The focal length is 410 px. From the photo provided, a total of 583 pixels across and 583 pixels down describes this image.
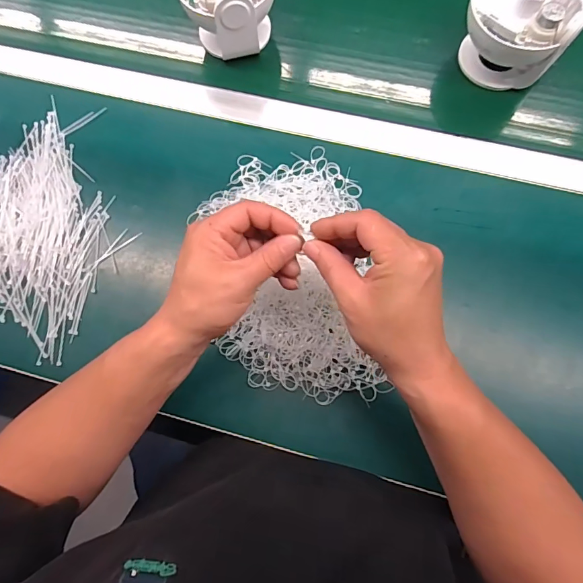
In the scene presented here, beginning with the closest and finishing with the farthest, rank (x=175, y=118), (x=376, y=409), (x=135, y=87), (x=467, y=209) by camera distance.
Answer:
(x=376, y=409) < (x=467, y=209) < (x=175, y=118) < (x=135, y=87)

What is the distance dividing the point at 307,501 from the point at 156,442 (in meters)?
0.300

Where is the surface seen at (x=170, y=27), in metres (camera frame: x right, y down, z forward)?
(-0.161, -0.351, 0.522)

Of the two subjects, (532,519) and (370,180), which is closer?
(532,519)

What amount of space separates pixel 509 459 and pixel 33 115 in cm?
61.0

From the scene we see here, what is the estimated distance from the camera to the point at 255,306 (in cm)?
41.5

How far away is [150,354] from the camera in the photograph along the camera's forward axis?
30.9cm

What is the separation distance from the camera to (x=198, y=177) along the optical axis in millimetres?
477

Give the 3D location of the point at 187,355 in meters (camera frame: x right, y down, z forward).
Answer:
(-0.084, 0.050, 0.325)

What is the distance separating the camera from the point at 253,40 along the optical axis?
0.472 meters

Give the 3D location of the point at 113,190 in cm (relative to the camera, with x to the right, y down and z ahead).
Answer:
(-21.2, -12.1, 47.2)

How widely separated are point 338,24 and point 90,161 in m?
0.576

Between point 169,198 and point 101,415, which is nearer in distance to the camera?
point 101,415

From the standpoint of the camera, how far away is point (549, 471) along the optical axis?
0.304m

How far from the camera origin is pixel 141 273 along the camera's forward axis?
1.470 feet

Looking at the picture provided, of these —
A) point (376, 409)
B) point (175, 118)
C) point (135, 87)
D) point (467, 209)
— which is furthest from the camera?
point (135, 87)

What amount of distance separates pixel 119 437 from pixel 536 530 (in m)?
0.311

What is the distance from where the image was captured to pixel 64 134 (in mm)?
484

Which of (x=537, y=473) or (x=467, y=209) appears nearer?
(x=537, y=473)

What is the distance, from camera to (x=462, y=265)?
0.444 metres

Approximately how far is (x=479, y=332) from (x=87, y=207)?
0.455 metres

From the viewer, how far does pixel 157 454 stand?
1.767ft

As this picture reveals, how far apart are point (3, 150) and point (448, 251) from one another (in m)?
0.539
